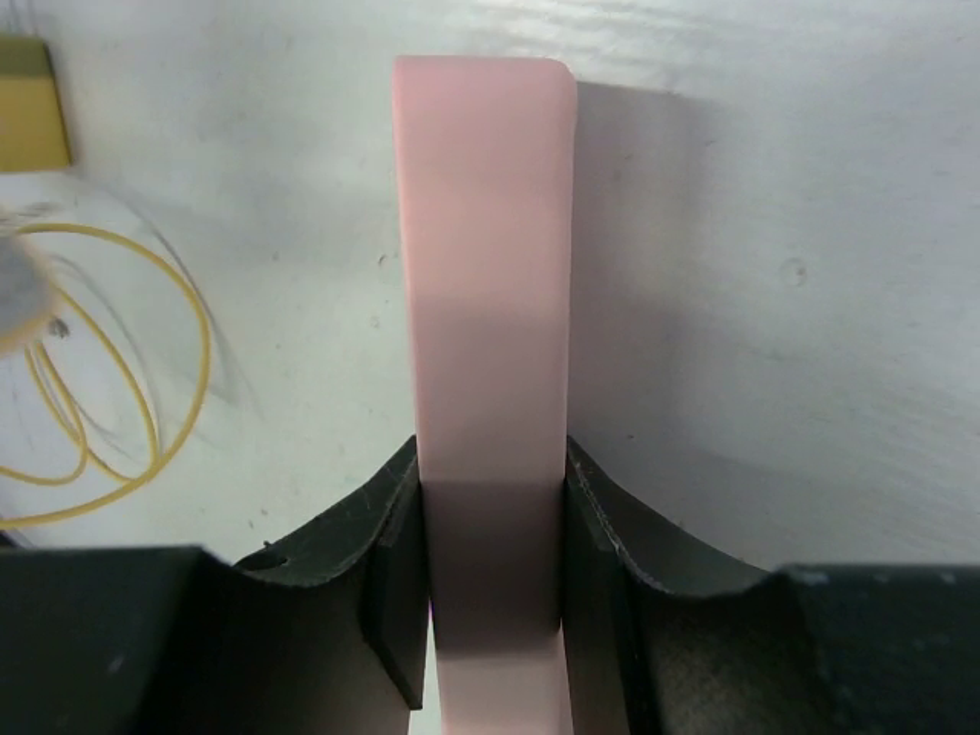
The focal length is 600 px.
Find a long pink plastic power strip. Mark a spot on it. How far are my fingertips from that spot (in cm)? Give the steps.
Where the fingertips would meet: pixel (496, 449), depth ~ 14.9 cm
Long pink plastic power strip: pixel (484, 126), depth ~ 8.8 cm
Forward = object depth - fingertip depth = 8.8 - 14.9 = -6.1 cm
Right of the fingertips ~ -0.1 cm
Down from the fingertips ~ -5.5 cm
Total distance = sqrt(forward**2 + right**2 + down**2) = sqrt((-6.1)**2 + (-0.1)**2 + (-5.5)**2) = 8.2 cm
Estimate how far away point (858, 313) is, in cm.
10.4
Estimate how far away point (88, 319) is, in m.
0.262
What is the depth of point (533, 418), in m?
0.104
